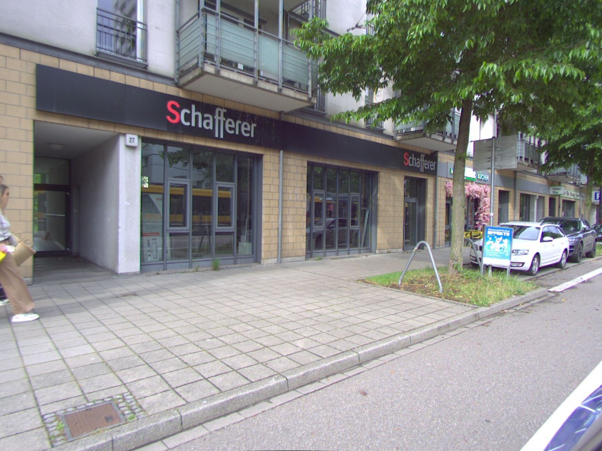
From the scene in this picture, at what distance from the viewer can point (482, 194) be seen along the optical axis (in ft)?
65.0

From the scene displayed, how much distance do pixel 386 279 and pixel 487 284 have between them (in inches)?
79.6

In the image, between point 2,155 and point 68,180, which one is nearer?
point 2,155

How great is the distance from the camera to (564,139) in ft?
62.9

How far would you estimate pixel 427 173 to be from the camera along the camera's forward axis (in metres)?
16.0

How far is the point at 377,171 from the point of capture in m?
14.0

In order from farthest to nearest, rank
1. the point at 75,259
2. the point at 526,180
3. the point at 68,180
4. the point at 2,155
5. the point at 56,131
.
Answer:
the point at 526,180 → the point at 68,180 → the point at 75,259 → the point at 56,131 → the point at 2,155

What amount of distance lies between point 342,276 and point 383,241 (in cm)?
573

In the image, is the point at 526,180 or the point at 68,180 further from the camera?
the point at 526,180

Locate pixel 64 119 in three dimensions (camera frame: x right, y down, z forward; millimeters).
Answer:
(-4551, -1965, 7048)

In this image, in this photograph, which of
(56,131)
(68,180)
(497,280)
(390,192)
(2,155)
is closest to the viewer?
(2,155)

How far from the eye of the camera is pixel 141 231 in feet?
27.2

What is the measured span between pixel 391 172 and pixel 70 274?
35.8 ft

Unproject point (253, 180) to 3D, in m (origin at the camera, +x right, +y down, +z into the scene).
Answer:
(-1.36, -1.24, 10.65)

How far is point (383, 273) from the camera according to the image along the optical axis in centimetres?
910

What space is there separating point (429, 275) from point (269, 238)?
4.30 metres

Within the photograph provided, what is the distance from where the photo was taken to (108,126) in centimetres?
758

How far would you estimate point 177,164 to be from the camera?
17398 millimetres

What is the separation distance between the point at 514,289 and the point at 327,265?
14.6ft

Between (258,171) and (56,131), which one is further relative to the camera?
(258,171)

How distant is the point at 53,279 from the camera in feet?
24.2

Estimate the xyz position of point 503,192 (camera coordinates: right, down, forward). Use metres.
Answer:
(12.16, -1.90, 22.80)

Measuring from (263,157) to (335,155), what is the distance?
9.08 feet
